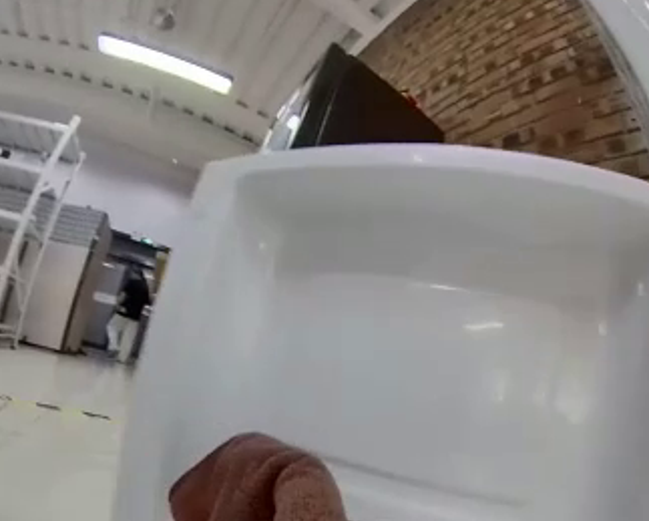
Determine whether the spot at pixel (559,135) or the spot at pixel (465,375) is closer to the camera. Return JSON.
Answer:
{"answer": "spot at pixel (465,375)"}
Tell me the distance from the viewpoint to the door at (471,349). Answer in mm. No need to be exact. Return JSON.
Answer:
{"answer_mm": 139}
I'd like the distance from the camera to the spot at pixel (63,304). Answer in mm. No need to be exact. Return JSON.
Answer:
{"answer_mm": 2383}
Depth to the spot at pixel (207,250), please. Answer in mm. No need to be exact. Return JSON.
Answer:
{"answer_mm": 174}
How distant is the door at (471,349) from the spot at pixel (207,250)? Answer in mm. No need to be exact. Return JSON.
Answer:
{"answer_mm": 153}
